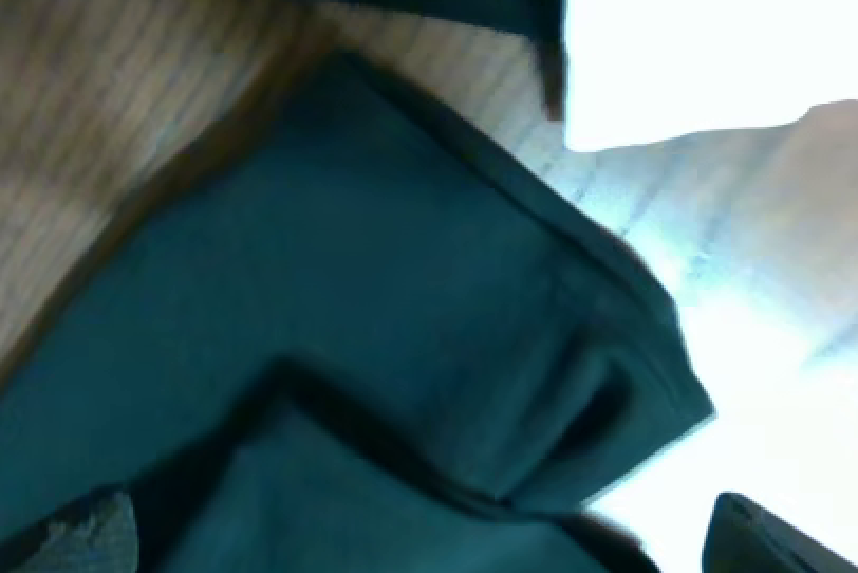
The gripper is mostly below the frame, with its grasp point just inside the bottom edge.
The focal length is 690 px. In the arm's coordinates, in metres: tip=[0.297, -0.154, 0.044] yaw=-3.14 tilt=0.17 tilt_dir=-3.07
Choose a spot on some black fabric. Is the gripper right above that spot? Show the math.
Black fabric: at (368, 548)
Spot straight below the gripper: (375, 351)
Offset right in the picture ≈ -0.003 m
Offset up in the picture ≈ -0.055 m
Picture right, in the arm's axes = (cos(yaw), sin(yaw)) = (cos(-3.14), sin(-3.14)) = (-1.000, -0.002)
Picture up, in the arm's axes = (-sin(yaw), cos(yaw)) = (0.002, -1.000)
Move = offset right · picture right + offset up · picture up = -0.003 · (-1.000, -0.002) + (-0.055) · (0.002, -1.000) = (0.003, 0.055) m
Target = tip + move = (0.297, -0.154) + (0.003, 0.055) = (0.300, -0.099) m
Length of the move = √(0.003² + 0.055²) = 0.055 m
Lined up (within 0.02 m)? 0.055 ≥ 0.02, so no
